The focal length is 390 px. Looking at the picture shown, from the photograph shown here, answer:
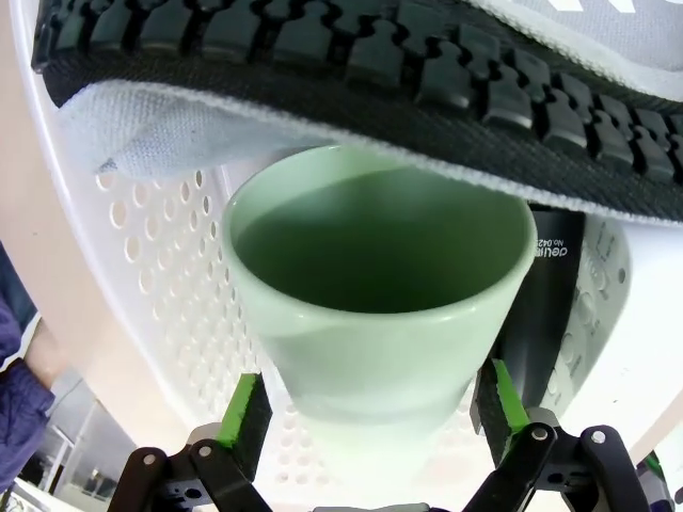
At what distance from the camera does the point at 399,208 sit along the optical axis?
12.6 centimetres

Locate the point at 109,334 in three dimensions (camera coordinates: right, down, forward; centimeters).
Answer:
(-16.3, 5.1, 23.4)

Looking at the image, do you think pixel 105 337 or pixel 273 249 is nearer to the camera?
pixel 273 249

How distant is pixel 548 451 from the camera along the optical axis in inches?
3.14

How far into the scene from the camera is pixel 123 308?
10.4 centimetres

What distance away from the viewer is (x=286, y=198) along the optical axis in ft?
0.377

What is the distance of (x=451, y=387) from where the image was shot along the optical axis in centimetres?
9.8

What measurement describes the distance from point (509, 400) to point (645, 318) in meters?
0.051

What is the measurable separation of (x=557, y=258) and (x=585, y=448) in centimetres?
6.7

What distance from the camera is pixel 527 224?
8.8 cm

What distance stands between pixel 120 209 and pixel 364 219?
78 mm

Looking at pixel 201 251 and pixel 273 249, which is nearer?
pixel 273 249

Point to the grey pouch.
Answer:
(161,128)

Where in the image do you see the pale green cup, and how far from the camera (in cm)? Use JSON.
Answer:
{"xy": [374, 289], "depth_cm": 14.3}

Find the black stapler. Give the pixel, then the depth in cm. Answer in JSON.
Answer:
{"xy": [544, 309], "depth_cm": 13.1}

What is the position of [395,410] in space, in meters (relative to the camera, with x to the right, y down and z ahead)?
(0.014, 0.039, 0.097)

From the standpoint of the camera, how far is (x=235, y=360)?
0.181 m

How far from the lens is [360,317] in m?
0.073

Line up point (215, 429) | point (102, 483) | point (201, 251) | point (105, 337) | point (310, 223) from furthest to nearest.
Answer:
point (102, 483) > point (105, 337) > point (201, 251) > point (310, 223) > point (215, 429)

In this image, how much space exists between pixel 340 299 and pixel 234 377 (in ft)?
0.248
